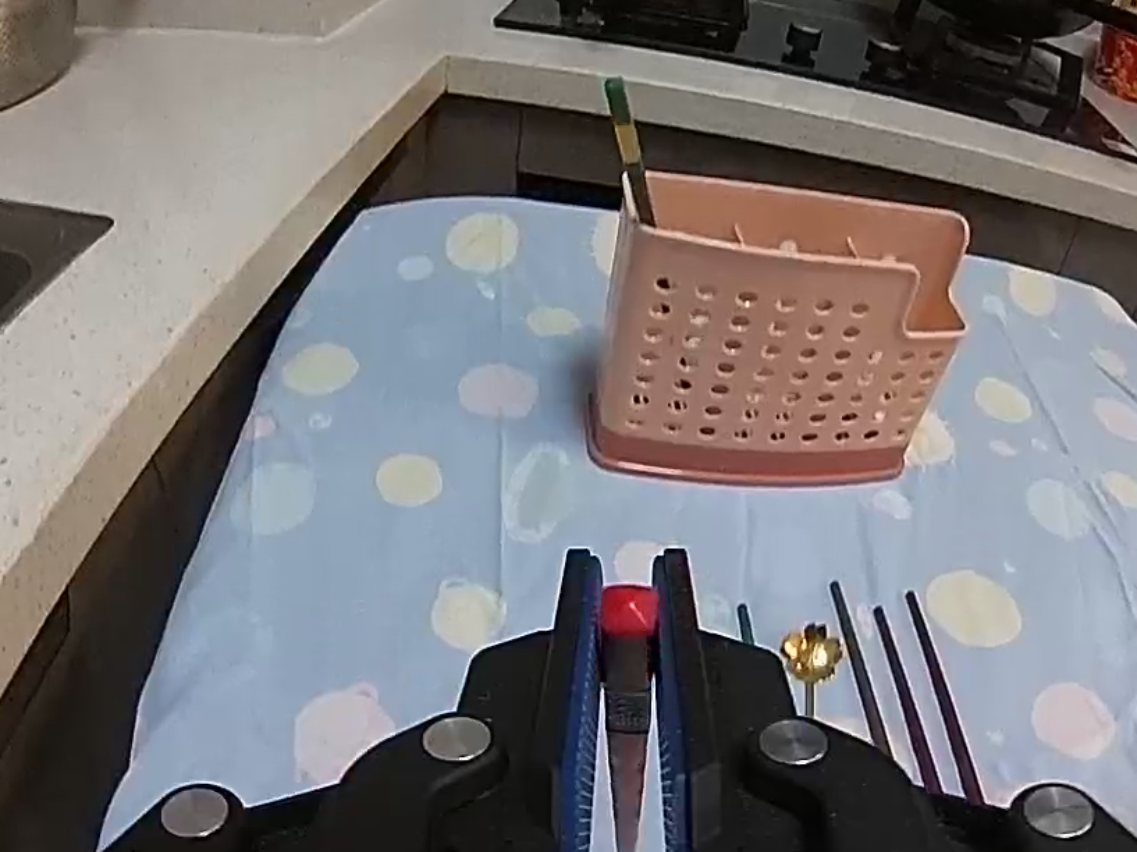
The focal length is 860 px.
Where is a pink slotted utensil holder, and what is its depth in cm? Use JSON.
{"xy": [781, 329], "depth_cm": 40.1}
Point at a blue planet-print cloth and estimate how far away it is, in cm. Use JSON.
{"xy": [1129, 629], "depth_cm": 39.9}
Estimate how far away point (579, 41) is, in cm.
84.6
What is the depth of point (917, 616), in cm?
39.6
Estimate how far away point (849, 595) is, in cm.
40.5
